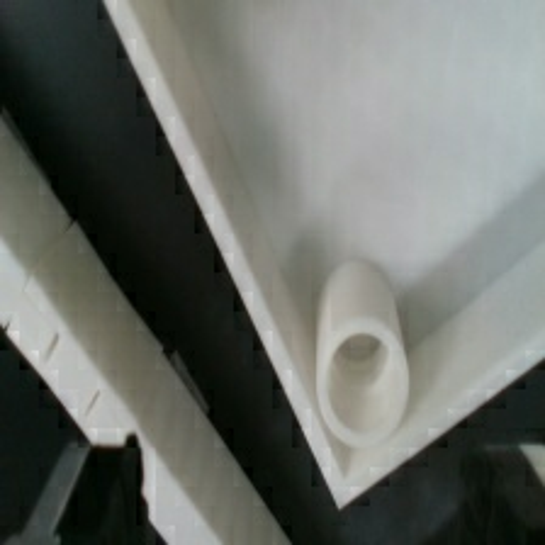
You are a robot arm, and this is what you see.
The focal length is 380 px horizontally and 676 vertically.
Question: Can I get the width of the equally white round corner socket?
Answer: Approximately 0.031 meters.

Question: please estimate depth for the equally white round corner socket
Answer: Approximately 0.161 meters.

